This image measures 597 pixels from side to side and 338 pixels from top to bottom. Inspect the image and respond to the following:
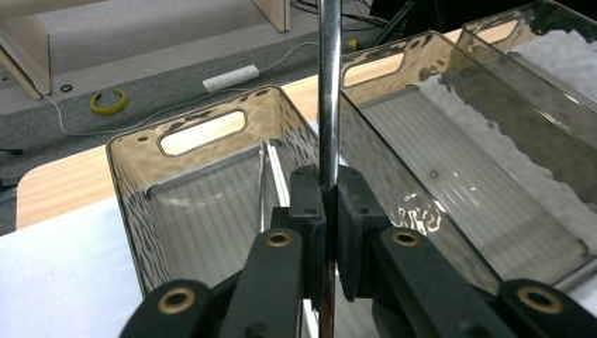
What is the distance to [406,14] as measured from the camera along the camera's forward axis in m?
1.292

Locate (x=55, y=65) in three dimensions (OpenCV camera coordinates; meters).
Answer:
(-1.189, -0.509, 1.484)

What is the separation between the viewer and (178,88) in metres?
1.399

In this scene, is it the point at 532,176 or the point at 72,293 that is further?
the point at 532,176

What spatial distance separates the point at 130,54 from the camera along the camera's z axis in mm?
1551

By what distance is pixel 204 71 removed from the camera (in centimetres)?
147.9

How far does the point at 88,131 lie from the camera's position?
4.023ft

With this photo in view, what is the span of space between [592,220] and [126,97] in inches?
59.63

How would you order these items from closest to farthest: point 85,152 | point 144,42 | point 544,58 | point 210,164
point 210,164 → point 85,152 → point 544,58 → point 144,42

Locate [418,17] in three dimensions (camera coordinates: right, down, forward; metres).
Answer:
(0.524, -0.660, 1.319)

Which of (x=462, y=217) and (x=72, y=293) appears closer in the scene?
(x=72, y=293)

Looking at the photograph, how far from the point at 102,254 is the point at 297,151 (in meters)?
0.198

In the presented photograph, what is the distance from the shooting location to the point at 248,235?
0.276m

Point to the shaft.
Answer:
(327, 92)

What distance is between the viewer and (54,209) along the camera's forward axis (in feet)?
1.023

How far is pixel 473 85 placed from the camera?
0.326 metres

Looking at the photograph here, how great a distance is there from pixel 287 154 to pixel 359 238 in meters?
0.260

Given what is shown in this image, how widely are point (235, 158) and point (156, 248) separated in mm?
120
